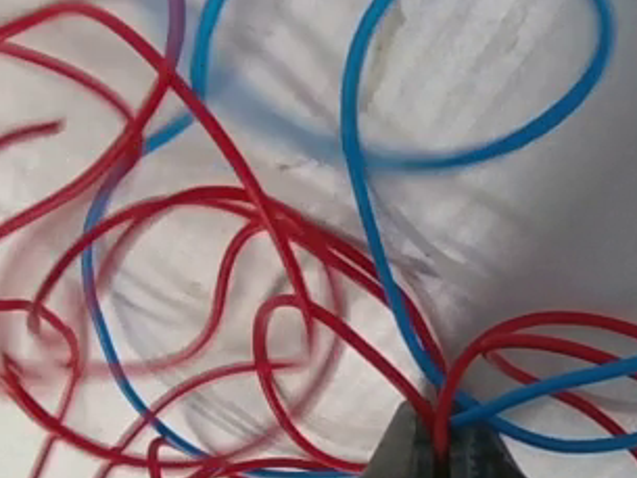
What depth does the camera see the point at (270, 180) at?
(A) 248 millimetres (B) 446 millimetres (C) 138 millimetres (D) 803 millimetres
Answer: (C)
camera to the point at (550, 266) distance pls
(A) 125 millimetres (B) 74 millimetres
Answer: (A)
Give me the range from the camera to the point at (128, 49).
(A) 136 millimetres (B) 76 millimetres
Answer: (A)
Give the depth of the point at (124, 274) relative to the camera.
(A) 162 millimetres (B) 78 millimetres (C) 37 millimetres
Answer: (A)
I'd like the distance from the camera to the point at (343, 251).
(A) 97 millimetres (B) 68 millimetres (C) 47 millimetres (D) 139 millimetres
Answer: (D)
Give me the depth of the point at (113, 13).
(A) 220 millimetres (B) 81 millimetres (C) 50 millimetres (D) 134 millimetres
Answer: (D)
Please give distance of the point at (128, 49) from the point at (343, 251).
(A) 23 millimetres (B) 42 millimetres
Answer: (B)
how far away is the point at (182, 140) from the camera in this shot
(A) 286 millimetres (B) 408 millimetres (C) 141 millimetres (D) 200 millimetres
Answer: (C)
